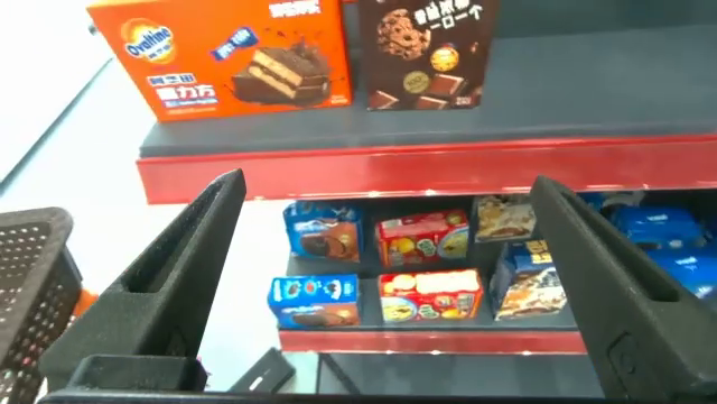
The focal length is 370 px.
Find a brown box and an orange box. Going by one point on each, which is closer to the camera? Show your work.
Brown box: at (427, 37), depth ≈ 23.5 cm
Orange box: at (222, 57), depth ≈ 26.1 cm
Compare the depths: 23.5 < 26.1
Closer to the camera: brown box
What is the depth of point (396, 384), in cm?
85.5
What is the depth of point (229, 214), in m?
0.113
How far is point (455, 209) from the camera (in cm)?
60.7
